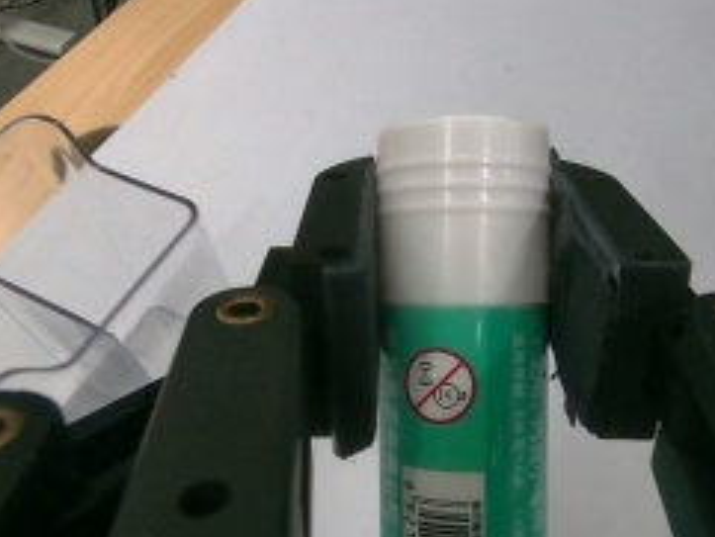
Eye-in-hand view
[request] How long would a straight line from the white ribbed cap at (464, 221) to the spot at pixel (111, 1) be?
[reply] Roughly 1.925 metres in a straight line.
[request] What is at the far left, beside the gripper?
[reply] It is a clear plastic container.
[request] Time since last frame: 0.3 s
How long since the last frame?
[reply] 0.3 s
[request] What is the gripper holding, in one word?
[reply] Tube
[request] How far away from the viewer does the white ribbed cap at (464, 221) sit?
[reply] It's 0.092 metres away.
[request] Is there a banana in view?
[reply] No, there isn't.
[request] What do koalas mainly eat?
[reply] Eucalyptus leaves
